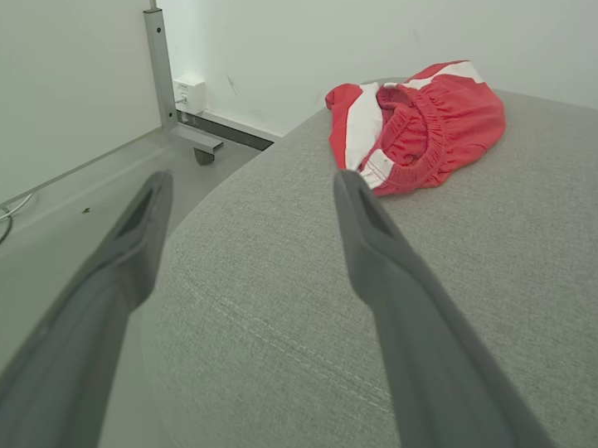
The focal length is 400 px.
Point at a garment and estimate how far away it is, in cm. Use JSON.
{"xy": [415, 127], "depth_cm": 37.9}
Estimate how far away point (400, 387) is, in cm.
6.8
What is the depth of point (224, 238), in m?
0.33
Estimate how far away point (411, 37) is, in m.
0.73
